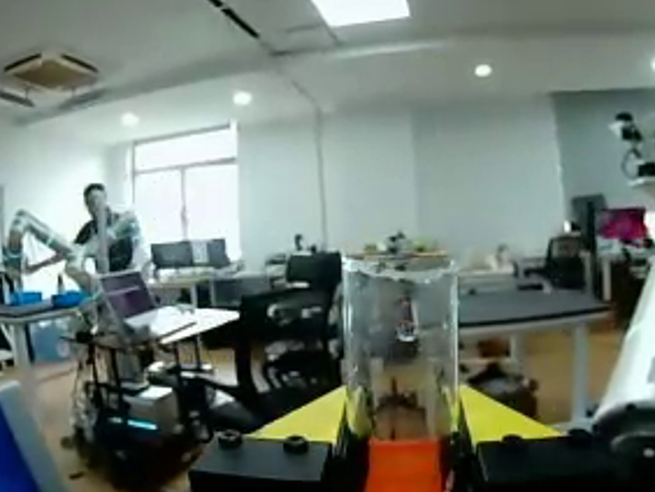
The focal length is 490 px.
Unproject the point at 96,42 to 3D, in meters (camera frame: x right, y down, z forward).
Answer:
(-1.801, -1.470, 3.218)

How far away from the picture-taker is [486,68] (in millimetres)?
4114

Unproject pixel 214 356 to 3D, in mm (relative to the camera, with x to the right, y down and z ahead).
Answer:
(-1033, 1000, 4334)

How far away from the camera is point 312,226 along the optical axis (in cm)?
521.7

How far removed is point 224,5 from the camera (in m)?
2.946

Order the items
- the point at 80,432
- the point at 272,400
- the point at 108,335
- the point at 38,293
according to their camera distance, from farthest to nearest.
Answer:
the point at 38,293, the point at 80,432, the point at 108,335, the point at 272,400

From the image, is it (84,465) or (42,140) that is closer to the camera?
(84,465)

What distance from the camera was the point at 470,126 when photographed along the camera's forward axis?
4.903 metres

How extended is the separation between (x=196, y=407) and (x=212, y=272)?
2923 mm

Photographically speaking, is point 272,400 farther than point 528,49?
No

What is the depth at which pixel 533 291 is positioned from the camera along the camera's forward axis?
225.5cm

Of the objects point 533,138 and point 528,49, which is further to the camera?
point 533,138

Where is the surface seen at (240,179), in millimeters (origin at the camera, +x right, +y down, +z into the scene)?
(-964, -711, 5345)

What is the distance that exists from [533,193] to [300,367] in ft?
12.251

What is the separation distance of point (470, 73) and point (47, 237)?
3766 mm

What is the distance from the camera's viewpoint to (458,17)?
3.276 meters

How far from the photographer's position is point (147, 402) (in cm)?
239.6

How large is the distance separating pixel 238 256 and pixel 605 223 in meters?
4.014

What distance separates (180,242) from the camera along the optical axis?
5.654 metres

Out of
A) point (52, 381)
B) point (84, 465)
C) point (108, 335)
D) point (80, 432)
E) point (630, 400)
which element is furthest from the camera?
point (52, 381)

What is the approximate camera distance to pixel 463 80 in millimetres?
4486

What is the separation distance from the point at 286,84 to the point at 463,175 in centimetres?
202.1

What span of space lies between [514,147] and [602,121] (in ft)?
3.676
